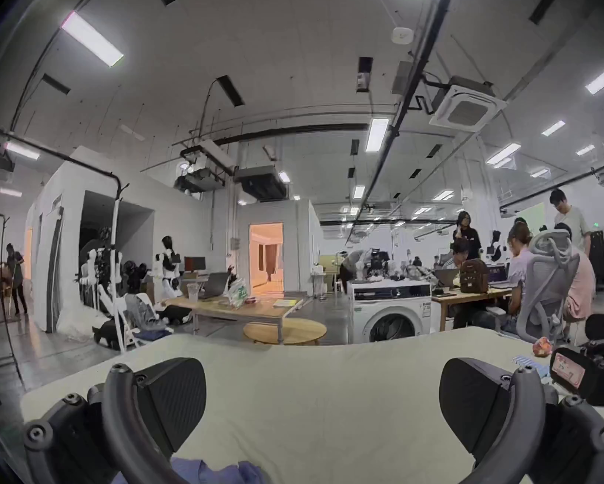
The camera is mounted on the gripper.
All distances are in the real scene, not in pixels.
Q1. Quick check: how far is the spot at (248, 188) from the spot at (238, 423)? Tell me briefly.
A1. Somewhere around 5.82 metres.

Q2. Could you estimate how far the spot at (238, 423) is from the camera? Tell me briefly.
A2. Looks like 0.40 metres.

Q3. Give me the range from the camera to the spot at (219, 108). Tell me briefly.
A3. Roughly 4.91 metres.

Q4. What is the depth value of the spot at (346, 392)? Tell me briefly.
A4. Maybe 0.57 metres.

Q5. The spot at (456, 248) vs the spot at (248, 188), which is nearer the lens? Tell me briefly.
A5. I'd say the spot at (456, 248).

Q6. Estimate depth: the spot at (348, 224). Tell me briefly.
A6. It's roughly 8.33 metres from the lens.

